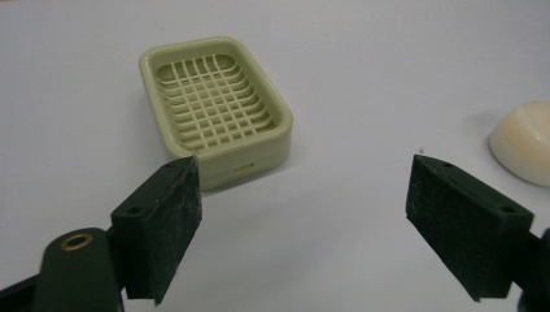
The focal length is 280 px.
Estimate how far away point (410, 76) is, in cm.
28.6
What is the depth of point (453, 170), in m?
0.084
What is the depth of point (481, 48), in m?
0.333
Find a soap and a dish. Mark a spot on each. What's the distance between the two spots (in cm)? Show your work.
Soap: at (522, 146), depth ≈ 20.2 cm
Dish: at (217, 107), depth ≈ 21.1 cm
Offset across the image ≈ 22.4 cm
Depth offset = 21.1 - 20.2 = 0.9 cm
Total distance = sqrt(offset across the image^2 + depth offset^2) = sqrt(22.4^2 + 0.9^2) = 22.4 cm
